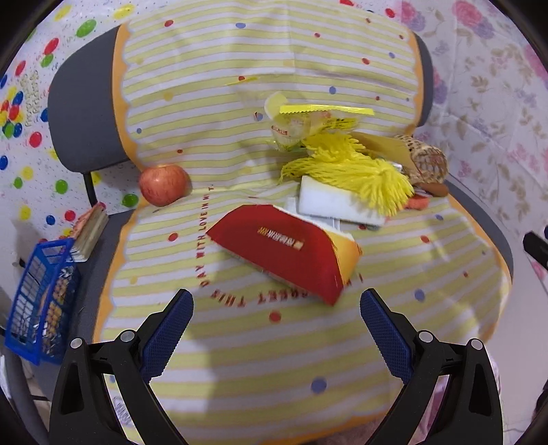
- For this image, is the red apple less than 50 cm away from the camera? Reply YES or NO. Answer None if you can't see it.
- YES.
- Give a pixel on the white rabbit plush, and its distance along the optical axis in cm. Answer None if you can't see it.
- None
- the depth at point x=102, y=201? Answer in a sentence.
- It's about 42.9 cm away.
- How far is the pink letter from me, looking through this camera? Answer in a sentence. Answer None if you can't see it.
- None
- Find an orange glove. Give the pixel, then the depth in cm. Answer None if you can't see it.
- None
